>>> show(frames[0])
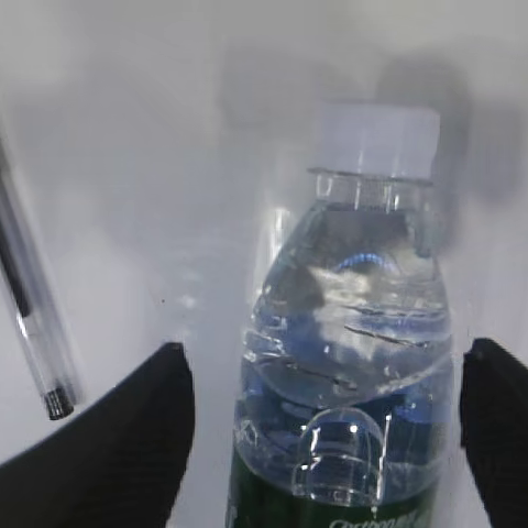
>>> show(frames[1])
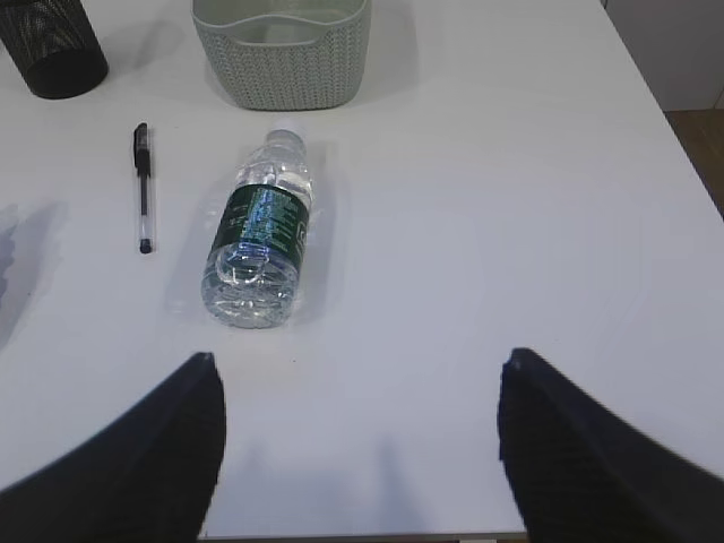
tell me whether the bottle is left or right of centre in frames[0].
right
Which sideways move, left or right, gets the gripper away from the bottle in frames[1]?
right
